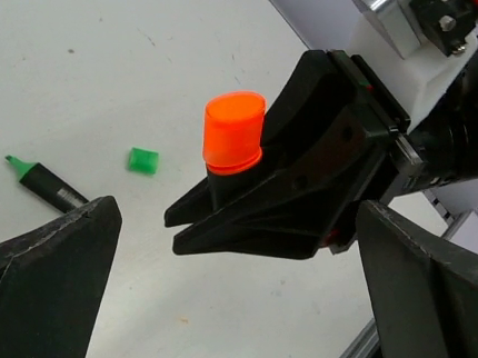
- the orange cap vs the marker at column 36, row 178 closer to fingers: The orange cap
